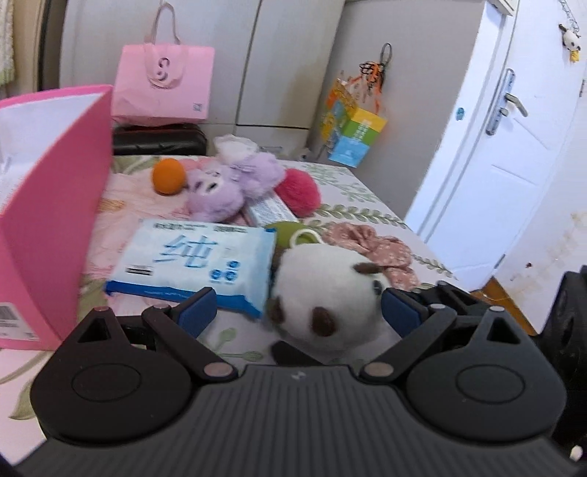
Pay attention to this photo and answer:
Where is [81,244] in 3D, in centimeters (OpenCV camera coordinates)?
(-17.9, 1.5, 17.6)

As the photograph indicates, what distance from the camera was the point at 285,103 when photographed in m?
1.048

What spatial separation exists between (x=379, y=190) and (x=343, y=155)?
0.157m

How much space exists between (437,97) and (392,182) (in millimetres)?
287

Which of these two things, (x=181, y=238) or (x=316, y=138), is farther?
(x=316, y=138)

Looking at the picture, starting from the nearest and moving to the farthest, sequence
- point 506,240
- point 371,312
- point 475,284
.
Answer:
point 371,312 < point 506,240 < point 475,284

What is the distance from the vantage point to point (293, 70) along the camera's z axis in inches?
37.99

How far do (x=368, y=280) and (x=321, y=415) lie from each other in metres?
0.109

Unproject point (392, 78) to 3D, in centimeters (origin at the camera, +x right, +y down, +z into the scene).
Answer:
(29.9, -46.2, 72.8)

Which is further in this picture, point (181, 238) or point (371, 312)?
point (181, 238)

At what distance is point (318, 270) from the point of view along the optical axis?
14.1 centimetres

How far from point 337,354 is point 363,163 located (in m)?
0.789

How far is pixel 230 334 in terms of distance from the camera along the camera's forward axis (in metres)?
0.177

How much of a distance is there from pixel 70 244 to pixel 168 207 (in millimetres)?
129

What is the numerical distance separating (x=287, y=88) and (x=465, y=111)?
0.697m

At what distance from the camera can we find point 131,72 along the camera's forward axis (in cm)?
62.7

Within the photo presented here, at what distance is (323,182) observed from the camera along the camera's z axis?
0.415 metres

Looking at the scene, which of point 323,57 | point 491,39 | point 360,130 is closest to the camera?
point 491,39

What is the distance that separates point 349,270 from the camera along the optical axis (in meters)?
0.148

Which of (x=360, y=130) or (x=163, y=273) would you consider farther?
(x=360, y=130)

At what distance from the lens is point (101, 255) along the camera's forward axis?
0.635 feet

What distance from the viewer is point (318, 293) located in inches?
5.35

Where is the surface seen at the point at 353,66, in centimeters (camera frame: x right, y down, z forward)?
(21.7, -60.8, 89.7)
